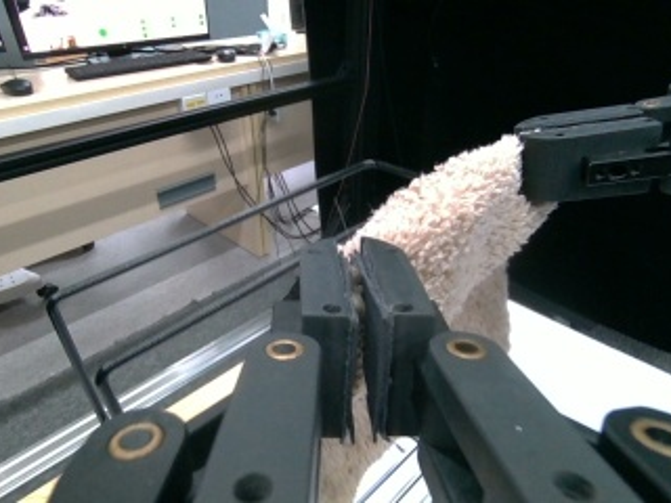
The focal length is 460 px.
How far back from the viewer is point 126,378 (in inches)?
49.97

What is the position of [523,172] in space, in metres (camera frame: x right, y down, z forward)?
(0.067, -0.028, 0.169)

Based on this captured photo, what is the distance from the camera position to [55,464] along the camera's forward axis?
1.032 metres

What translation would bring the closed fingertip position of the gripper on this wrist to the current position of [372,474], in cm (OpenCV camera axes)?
(2.9, 18.3, 27.5)

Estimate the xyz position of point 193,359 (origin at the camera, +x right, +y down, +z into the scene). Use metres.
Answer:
(-0.421, 0.321, 1.323)

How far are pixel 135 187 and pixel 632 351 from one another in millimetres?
1511

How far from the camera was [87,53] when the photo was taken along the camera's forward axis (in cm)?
138.2

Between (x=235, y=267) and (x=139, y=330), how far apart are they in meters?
0.442

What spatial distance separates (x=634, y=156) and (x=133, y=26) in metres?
1.650

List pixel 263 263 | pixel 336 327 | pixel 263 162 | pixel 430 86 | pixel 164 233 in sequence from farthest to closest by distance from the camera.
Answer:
pixel 164 233 > pixel 263 263 > pixel 263 162 > pixel 430 86 > pixel 336 327

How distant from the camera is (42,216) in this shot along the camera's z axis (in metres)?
1.160

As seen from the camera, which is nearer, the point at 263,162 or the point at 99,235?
the point at 99,235

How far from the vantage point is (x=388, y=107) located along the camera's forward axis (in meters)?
1.419

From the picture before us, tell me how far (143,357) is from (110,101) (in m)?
0.737

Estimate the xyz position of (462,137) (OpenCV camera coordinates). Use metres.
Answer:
(0.387, -0.352, 1.431)

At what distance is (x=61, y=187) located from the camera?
116.8cm

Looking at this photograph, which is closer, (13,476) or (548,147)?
(548,147)

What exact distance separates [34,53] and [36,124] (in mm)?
437

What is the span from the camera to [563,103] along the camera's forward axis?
118.3cm

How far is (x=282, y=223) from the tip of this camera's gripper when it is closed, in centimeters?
185.9

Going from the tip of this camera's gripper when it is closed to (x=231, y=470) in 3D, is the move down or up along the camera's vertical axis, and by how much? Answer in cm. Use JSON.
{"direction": "down", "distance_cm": 1.6}

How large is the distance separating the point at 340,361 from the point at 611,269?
1.428 metres

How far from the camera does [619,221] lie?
122.6cm

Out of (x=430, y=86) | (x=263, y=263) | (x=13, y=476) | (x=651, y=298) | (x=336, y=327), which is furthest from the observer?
(x=263, y=263)

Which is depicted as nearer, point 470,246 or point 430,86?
point 470,246

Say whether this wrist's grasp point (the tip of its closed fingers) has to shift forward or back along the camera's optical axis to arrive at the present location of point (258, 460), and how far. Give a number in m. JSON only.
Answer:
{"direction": "back", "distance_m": 0.064}

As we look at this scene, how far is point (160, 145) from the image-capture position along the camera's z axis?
132.7 centimetres
